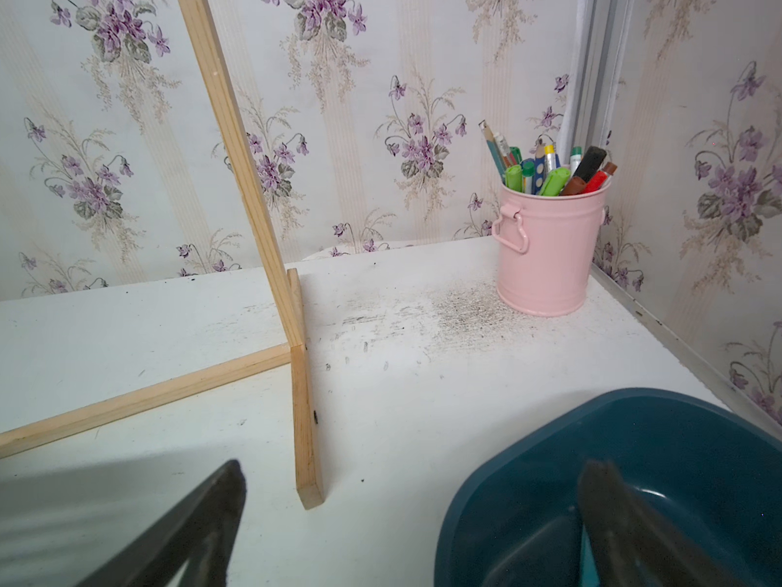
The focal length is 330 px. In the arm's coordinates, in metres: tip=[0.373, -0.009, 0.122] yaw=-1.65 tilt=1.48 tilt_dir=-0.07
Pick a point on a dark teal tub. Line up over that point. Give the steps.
Dark teal tub: pixel (697, 456)
Where the gripper would land: (423, 563)
Error right in the image ≈ 0.143 m
Error up in the image ≈ 0.051 m
Image right, in the arm's axes = (cos(yaw), sin(yaw)) = (cos(-1.65), sin(-1.65)) = (-0.079, -0.997)
Image up, in the arm's axes = (-sin(yaw), cos(yaw)) = (0.997, -0.079)
Move = error right × image right + error up × image up = 0.143 × (-0.079, -0.997) + 0.051 × (0.997, -0.079) = (0.040, -0.147) m
New position = tip + move = (0.373, -0.009) + (0.040, -0.147) = (0.413, -0.156) m
Length of the move = √(0.040² + (-0.147)²) = 0.152 m
Lined up before moving (within 0.02 m)? 0.152 ≥ 0.02, so no
